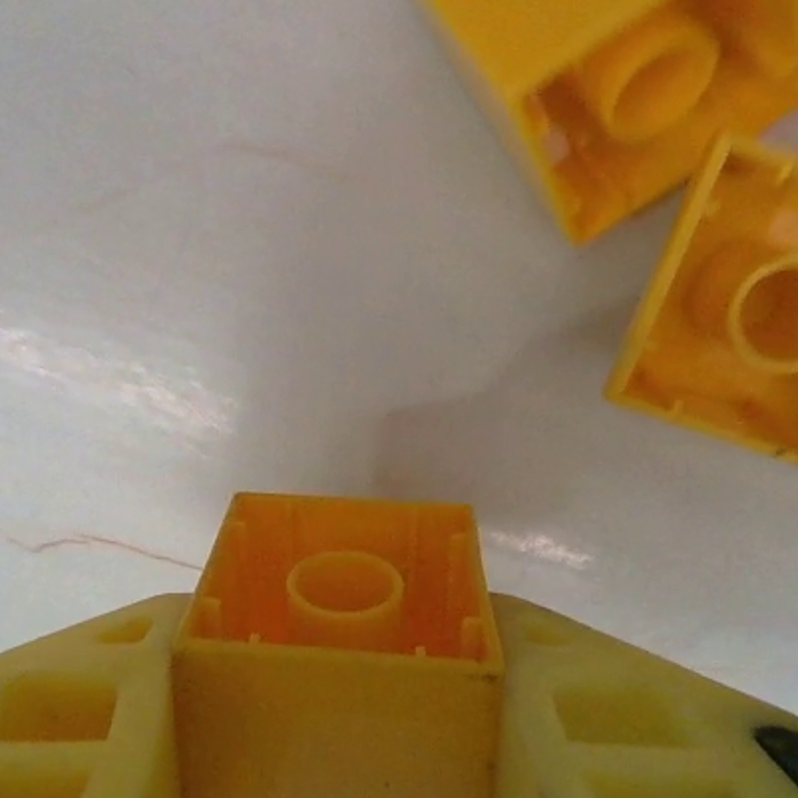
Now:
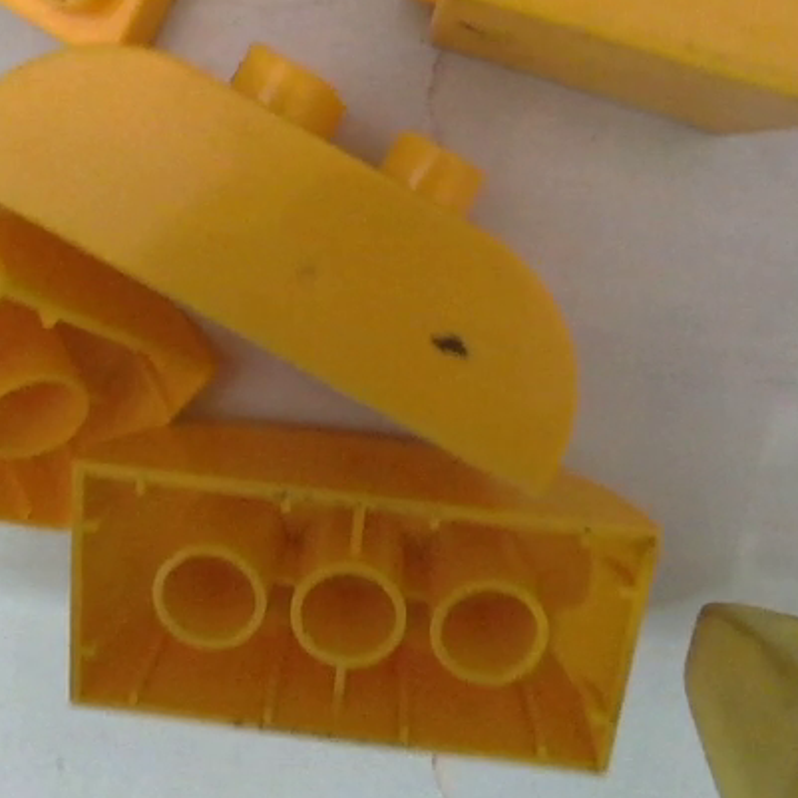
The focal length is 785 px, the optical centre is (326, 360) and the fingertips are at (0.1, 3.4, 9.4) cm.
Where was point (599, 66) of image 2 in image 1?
out of view
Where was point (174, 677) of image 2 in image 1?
[713, 397]
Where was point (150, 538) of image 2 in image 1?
[756, 239]
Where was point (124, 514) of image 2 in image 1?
[743, 203]
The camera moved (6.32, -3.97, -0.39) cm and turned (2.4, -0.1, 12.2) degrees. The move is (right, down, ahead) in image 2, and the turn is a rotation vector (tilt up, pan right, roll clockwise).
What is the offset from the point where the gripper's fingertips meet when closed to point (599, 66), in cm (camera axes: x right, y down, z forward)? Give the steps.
Match in image 1: out of view, so can't triangulate
Estimated depth ~ 7.6 cm
Right of the camera = (x - centre x) * depth / focal length = (599 - 326) * 7.6 / 785 = 2.6 cm
Down from the camera = (y - centre y) * depth / focal length = (66 - 360) * 7.6 / 785 = -2.8 cm
Offset = (right, down, depth) - fingertips = (2.6, -2.8, 7.6) - (0.1, 3.4, 9.4) = (2.5, -6.2, -1.8) cm
Is that point where the fingertips would close? no
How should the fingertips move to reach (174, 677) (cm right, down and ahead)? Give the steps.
Match in image 1: (713, 397)
Lens distortion: small
Corrected for the turn = (713, 397) rotated by (-2.4, 0.1, -12.2) degrees = (718, 347)
Shift in x = 718 - 174 = 544 px
Pixels from centre = 718 - 326 = 392 px
Depth = (focal length * move right - pixels from centre * move ahead) / shift = (785 * 6.32 - 392 * (-0.39)) / 544 = (4961.2 - (-152.88)) / 544 = 5114.08 / 544 = 9.4 cm
Right of the camera = (x - centre x) * depth / focal length = (174 - 326) * 9.4 / 785 = -1.8 cm
Down from the camera = (y - centre y) * depth / focal length = (677 - 360) * 9.4 / 785 = 3.8 cm
Offset = (right, down, depth) - fingertips = (-1.8, 3.8, 9.4) - (0.1, 3.4, 9.4) = (-1.9, 0.4, 0.0) cm
Is that point where the fingertips would close? yes
